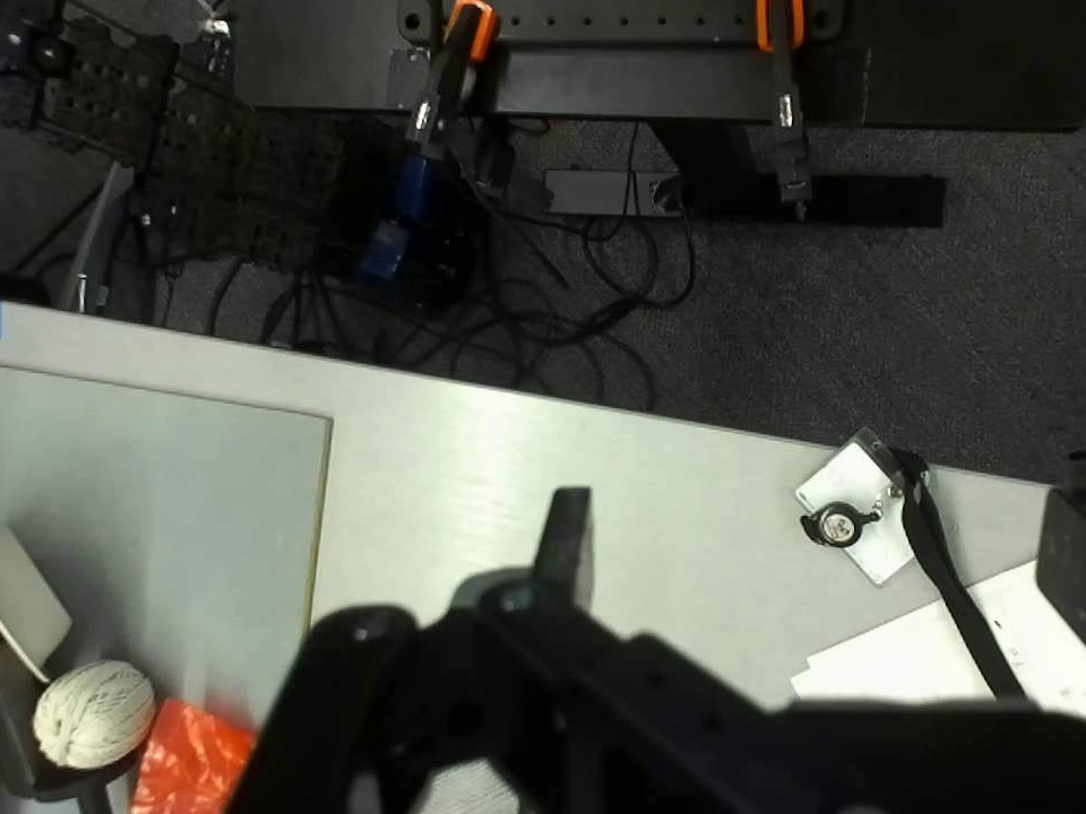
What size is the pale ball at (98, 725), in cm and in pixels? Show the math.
Physical span ≈ 8.2 cm
Opposite edges: (77, 667), (113, 765)
Span in the image = √((113 - 77)² + (765 - 667)²) = 104 px
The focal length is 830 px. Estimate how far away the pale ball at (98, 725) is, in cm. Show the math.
Depth = focal length · physical span / span in the image = 830 · 8.2 / 104 = 65.4 cm
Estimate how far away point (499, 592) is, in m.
0.116
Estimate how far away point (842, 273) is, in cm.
129.6
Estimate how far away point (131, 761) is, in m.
0.666
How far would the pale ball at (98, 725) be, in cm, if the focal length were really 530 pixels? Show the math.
Depth = focal length · physical span / span in the image = 530 · 8.2 / 104 = 41.8 cm
